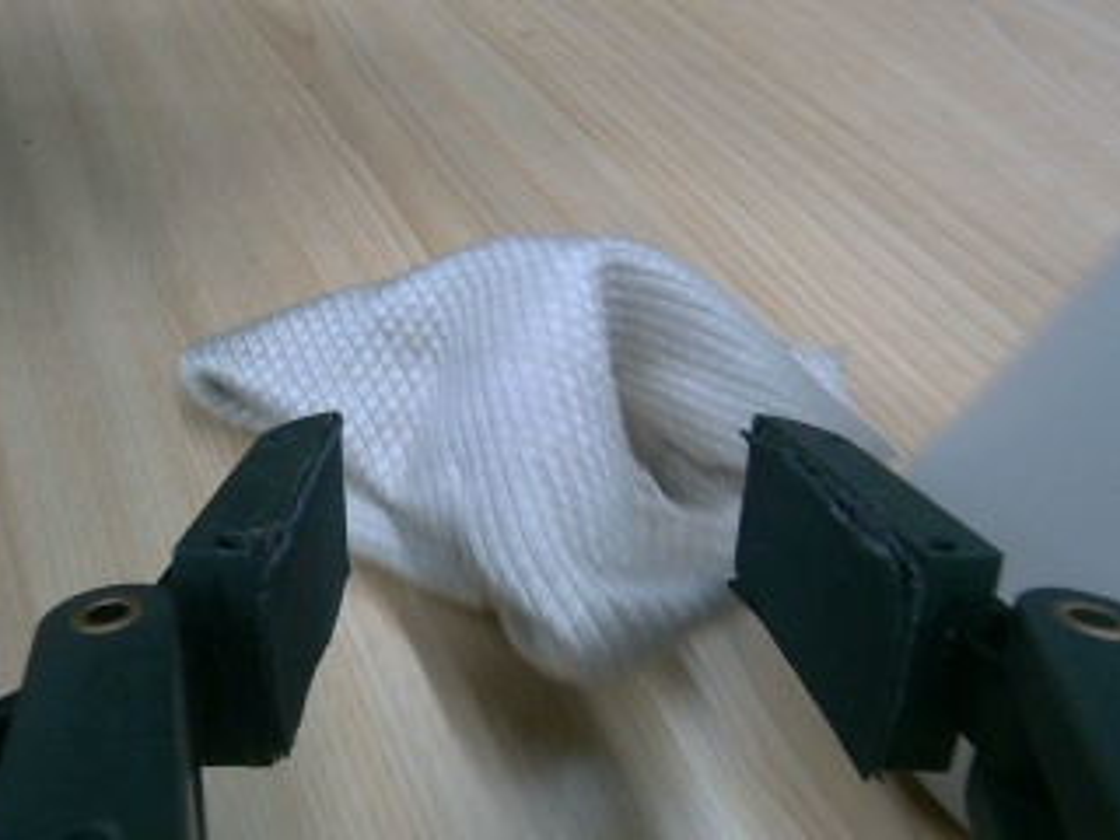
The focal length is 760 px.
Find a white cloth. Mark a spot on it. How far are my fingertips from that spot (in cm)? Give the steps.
Where the fingertips would meet: at (538, 463), depth: about 11.2 cm
White cloth: at (547, 376), depth: about 13.6 cm
Ahead = object depth - fingertip depth = 13.6 - 11.2 = 2.4 cm
Right of the fingertips: about 0.4 cm
Down from the fingertips: about -1.4 cm
Total distance = sqrt(ahead^2 + right^2 + down^2) = sqrt(2.4^2 + 0.4^2 + (-1.4)^2) = 2.8 cm
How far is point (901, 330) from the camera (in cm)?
18.6
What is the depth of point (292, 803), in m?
0.12
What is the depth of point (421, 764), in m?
0.13
